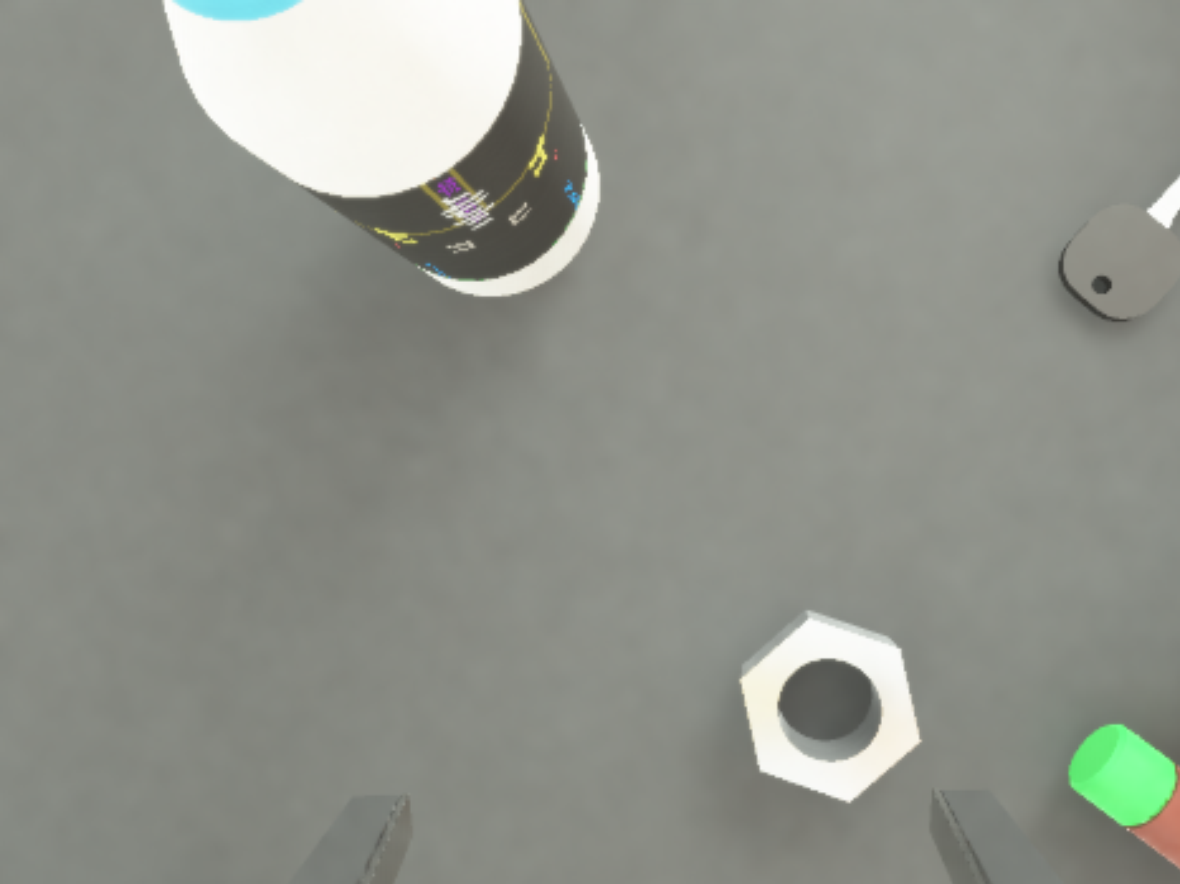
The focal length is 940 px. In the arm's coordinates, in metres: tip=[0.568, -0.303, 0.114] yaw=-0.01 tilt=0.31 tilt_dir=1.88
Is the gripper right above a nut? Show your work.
Nut: pixel (829, 756)
Going straight down, the gripper lands at: (700, 704)
Offset right in the image ~ 0.027 m
Offset up in the image ~ -0.008 m
Image right, in the arm's axes = (cos(yaw), sin(yaw)) = (cos(-0.01), sin(-0.01)) = (1.000, -0.010)
Image up, in the arm's axes = (-sin(yaw), cos(yaw)) = (0.010, 1.000)
Move = offset right * image right + offset up * image up = 0.027 * (1.000, -0.010) + (-0.008) * (0.010, 1.000) = (0.027, -0.008) m
New position = tip + move = (0.568, -0.303) + (0.027, -0.008) = (0.595, -0.311) m
Distance to move = sqrt(0.027**2 + (-0.008)**2) = 0.028 m
Lined up (within 0.02 m)? 0.028 >= 0.02, so no
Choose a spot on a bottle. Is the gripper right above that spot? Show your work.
Bottle: pixel (406, 125)
Going straight down, the gripper lands at: (700, 704)
Offset right in the image ~ -0.033 m
Offset up in the image ~ 0.097 m
Image right, in the arm's axes = (cos(yaw), sin(yaw)) = (cos(-0.01), sin(-0.01)) = (1.000, -0.010)
Image up, in the arm's axes = (-sin(yaw), cos(yaw)) = (0.010, 1.000)
Move = offset right * image right + offset up * image up = -0.033 * (1.000, -0.010) + 0.097 * (0.010, 1.000) = (-0.032, 0.097) m
New position = tip + move = (0.568, -0.303) + (-0.032, 0.097) = (0.536, -0.206) m
Distance to move = sqrt((-0.032)**2 + 0.097**2) = 0.102 m
Lined up (within 0.02 m)? 0.102 >= 0.02, so no
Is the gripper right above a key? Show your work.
Key: pixel (1143, 239)
Going straight down, the gripper lands at: (700, 704)
Offset right in the image ~ 0.094 m
Offset up in the image ~ 0.098 m
Image right, in the arm's axes = (cos(yaw), sin(yaw)) = (cos(-0.01), sin(-0.01)) = (1.000, -0.010)
Image up, in the arm's axes = (-sin(yaw), cos(yaw)) = (0.010, 1.000)
Move = offset right * image right + offset up * image up = 0.094 * (1.000, -0.010) + 0.098 * (0.010, 1.000) = (0.095, 0.097) m
New position = tip + move = (0.568, -0.303) + (0.095, 0.097) = (0.663, -0.206) m
Distance to move = sqrt(0.095**2 + 0.097**2) = 0.136 m
Lined up (within 0.02 m)? 0.136 >= 0.02, so no
